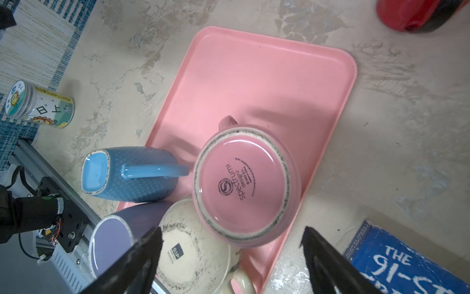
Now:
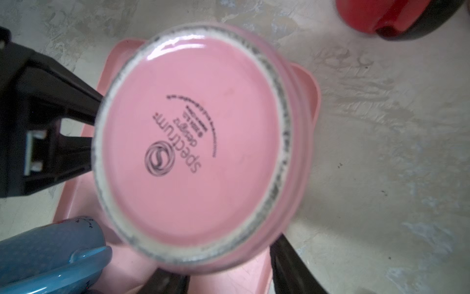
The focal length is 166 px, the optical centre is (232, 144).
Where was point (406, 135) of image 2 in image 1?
[420, 105]
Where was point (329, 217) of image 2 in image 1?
[353, 159]
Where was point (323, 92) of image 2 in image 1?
[359, 72]
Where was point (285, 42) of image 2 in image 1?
[332, 35]
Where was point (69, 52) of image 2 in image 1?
[159, 35]
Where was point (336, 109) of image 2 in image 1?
[367, 84]
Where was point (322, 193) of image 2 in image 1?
[349, 142]
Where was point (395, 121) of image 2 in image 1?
[413, 95]
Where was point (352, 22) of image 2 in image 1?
[387, 22]
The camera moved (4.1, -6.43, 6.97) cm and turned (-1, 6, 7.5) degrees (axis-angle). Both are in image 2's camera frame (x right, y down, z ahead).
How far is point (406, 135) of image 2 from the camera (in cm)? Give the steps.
Same point in image 1: (420, 105)
Lens distortion: small
With the camera's turn undone = (420, 105) rotated by (1, -6, -7.5) degrees = (379, 85)
Disparity in y = 85 - 135 = -50 px
Pixels from centre = 85 - 144 = -59 px
Depth = (focal length * move down - pixels from centre * move ahead) / disparity = (166 * (-6.43) - (-59) * 6.97) / (-50) = (-1067.38 - (-411.23)) / (-50) = -656.15 / (-50) = 13.1 cm
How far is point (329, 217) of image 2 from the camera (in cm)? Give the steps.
Same point in image 1: (353, 159)
Lens distortion: small, but non-square pixels can throw off triangulation
Depth: about 14.5 cm
